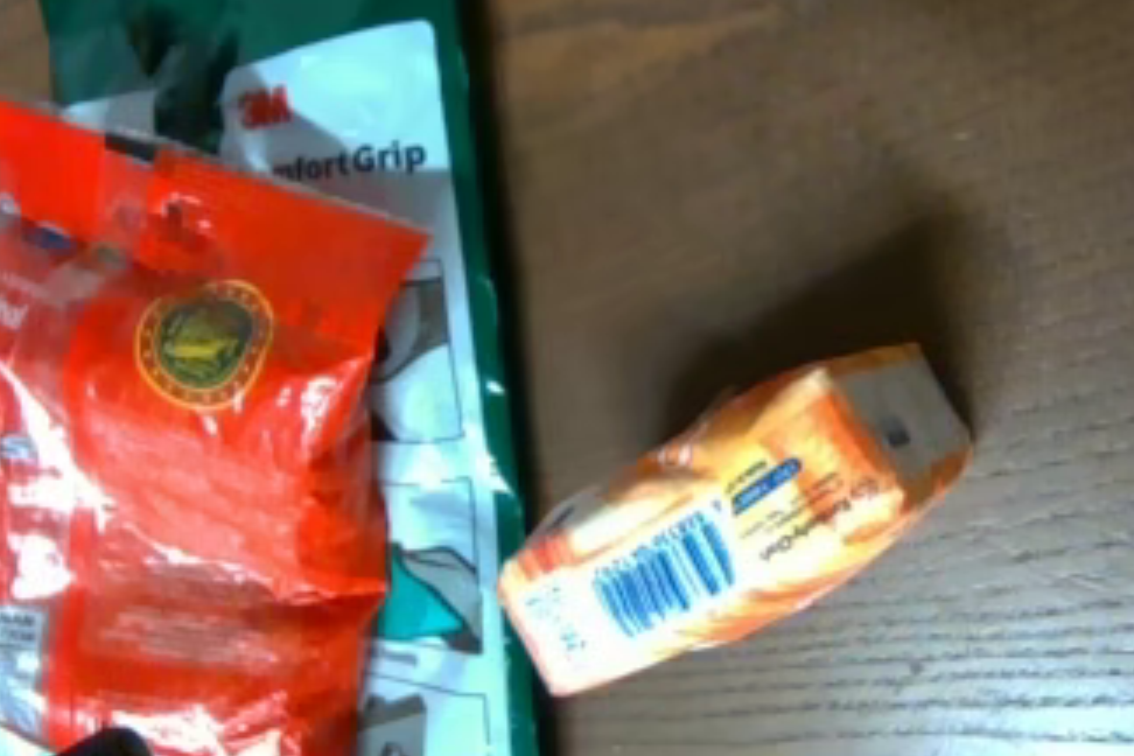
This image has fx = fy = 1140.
Give your best guess for how wide the packet at (687, 554) is.

3.2 cm

Next: the red snack bag at (187, 285) or the packet at (687, 554), which is closer to the camera?

the packet

How long is the packet at (687, 554) in reality?

8.2 cm

